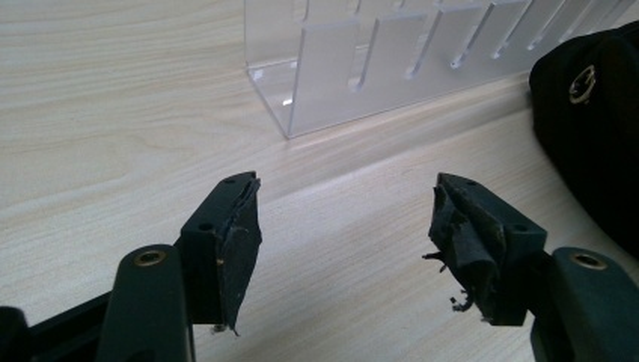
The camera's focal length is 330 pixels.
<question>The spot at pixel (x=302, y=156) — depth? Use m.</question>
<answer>Somewhere near 0.187 m.</answer>
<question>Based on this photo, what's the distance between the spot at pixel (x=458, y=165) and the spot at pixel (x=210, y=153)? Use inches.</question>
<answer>Close to 5.9 in.</answer>
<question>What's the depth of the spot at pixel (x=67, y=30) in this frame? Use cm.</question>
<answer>The camera is 21.3 cm from the spot at pixel (x=67, y=30).</answer>
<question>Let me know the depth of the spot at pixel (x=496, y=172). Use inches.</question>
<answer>8.2 in from the camera.</answer>
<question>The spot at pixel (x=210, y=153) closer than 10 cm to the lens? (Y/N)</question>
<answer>N.</answer>
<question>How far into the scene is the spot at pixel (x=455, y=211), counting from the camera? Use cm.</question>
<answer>Depth: 9.1 cm.</answer>
